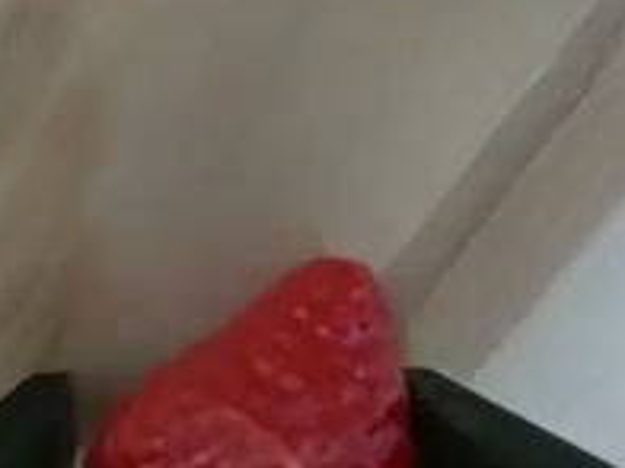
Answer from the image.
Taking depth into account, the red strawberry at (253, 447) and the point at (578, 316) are 4.3 centimeters apart.
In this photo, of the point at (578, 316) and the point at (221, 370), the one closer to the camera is the point at (221, 370).
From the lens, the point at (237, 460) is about 8.9 centimeters away.
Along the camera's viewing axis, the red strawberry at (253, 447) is 9.0 centimeters out.
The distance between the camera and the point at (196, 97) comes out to 9.7 centimeters.
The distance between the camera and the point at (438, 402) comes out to 10.0 centimeters.
